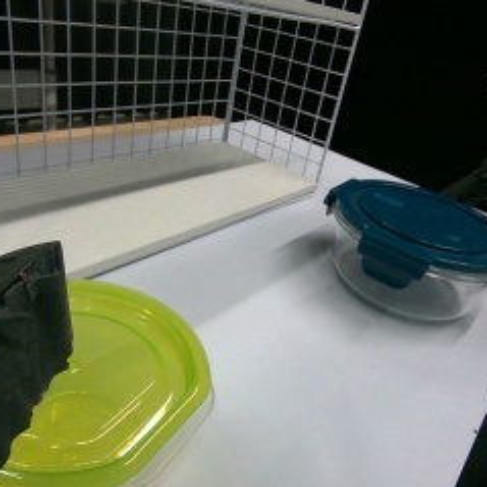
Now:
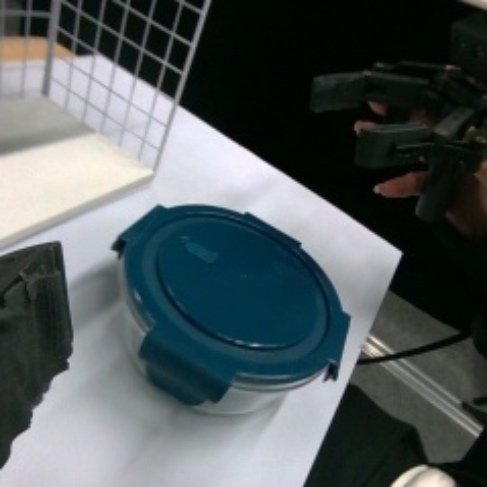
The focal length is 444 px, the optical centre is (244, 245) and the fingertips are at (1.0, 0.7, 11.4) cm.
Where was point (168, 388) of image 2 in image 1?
[379, 275]
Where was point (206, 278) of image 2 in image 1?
[399, 213]
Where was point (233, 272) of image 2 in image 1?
[418, 212]
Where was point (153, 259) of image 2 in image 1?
[357, 203]
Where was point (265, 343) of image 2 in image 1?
[453, 247]
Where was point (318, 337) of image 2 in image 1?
out of view
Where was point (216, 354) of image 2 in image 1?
[415, 247]
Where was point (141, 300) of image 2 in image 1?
[356, 218]
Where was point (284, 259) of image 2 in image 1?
[456, 210]
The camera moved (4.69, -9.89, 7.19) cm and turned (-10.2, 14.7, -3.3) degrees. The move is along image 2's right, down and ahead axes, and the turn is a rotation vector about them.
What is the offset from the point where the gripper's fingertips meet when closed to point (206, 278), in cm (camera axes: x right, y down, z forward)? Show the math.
Match in image 1: (399, 213)
Lens distortion: small
Corrected for the turn = (399, 213) rotated by (10.2, -14.7, 3.3) degrees = (285, 141)
Disparity in y = 141 - 278 = -137 px
Pixels from centre = 141 - 245 = -104 px
Depth = (focal length * move down - pixels from centre * move ahead) / disparity = (444 * (-9.89) - (-104) * 7.19) / (-137) = (-4391.16 - (-747.76)) / (-137) = -3643.4 / (-137) = 26.6 cm
Right of the camera = (x - centre x) * depth / focal length = (206 - 244) * 26.6 / 444 = -2.3 cm
Down from the camera = (y - centre y) * depth / focal length = (278 - 245) * 26.6 / 444 = 2.0 cm
From the fingertips = (right, down, depth) - fingertips = (-2.3, 2.0, 26.6) - (1.0, 0.7, 11.4) = (-3.3, 1.3, 15.2) cm
Is that point where the fingertips would close? no
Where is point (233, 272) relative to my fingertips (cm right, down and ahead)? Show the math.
Match in image 1: (418, 212)
Lens distortion: small
Corrected for the turn = (418, 212) rotated by (10.2, -14.7, 3.3) degrees = (303, 142)
Disparity in y = 142 - 272 = -130 px
Pixels from centre = 142 - 245 = -103 px
Depth = (focal length * move down - pixels from centre * move ahead) / disparity = (444 * (-9.89) - (-103) * 7.19) / (-130) = (-4391.16 - (-740.57)) / (-130) = -3650.59 / (-130) = 28.1 cm
Right of the camera = (x - centre x) * depth / focal length = (233 - 244) * 28.1 / 444 = -0.7 cm
Down from the camera = (y - centre y) * depth / focal length = (272 - 245) * 28.1 / 444 = 1.7 cm
From the fingertips = (right, down, depth) - fingertips = (-0.7, 1.7, 28.1) - (1.0, 0.7, 11.4) = (-1.7, 1.0, 16.7) cm
Is that point where the fingertips would close? no
